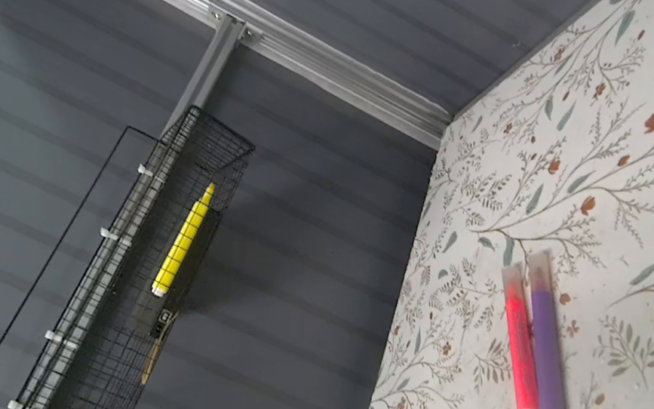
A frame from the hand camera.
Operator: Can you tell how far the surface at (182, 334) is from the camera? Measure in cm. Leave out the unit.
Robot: 65.4
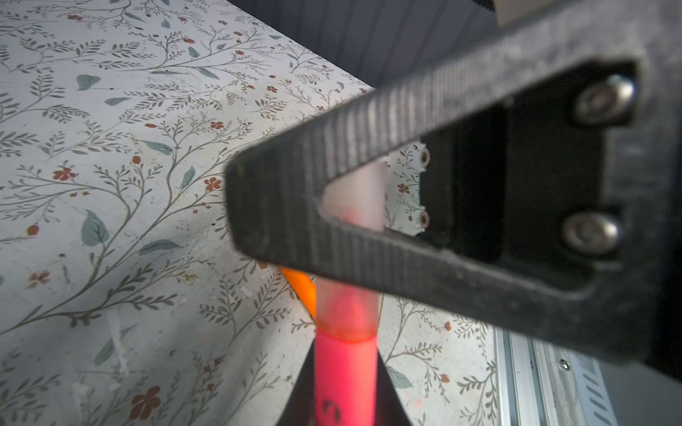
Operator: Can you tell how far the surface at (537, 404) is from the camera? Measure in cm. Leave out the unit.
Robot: 21.4
